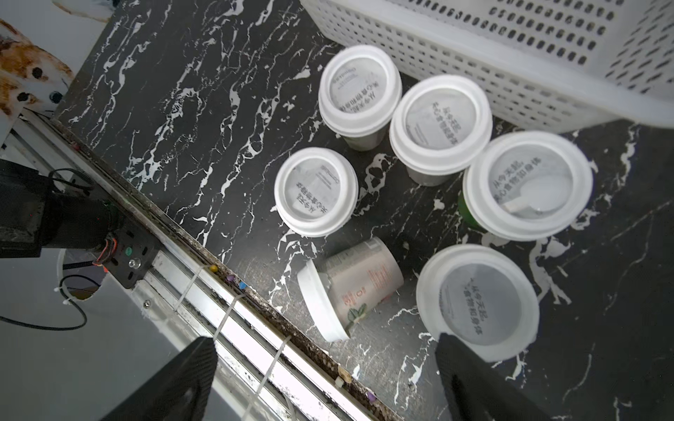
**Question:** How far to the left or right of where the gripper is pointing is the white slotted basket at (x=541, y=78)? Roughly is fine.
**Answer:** 13 cm to the right.

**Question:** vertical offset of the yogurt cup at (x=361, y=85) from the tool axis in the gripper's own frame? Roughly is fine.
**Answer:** 9 cm up.

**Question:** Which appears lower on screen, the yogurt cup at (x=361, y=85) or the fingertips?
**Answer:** The fingertips.

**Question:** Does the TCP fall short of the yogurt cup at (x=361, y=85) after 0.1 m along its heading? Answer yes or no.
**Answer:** Yes.

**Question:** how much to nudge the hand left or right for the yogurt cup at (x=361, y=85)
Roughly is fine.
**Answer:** 3 cm to the right.

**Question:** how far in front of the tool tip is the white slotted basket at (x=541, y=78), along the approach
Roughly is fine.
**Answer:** 10 cm.

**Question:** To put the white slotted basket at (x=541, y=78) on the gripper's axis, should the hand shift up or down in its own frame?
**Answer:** Up.

